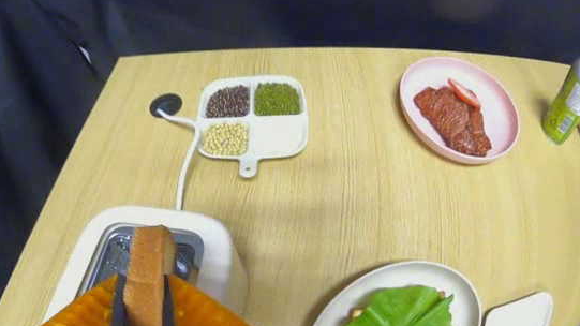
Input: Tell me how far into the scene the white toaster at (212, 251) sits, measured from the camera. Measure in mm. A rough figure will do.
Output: 226 mm
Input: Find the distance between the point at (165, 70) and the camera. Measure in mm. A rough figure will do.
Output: 595 mm
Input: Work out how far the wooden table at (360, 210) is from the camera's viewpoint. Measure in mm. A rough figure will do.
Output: 429 mm
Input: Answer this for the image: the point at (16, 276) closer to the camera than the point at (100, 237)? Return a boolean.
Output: False
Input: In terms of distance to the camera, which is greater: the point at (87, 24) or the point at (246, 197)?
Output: The point at (87, 24)
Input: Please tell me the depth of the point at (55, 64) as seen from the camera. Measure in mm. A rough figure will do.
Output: 685 mm
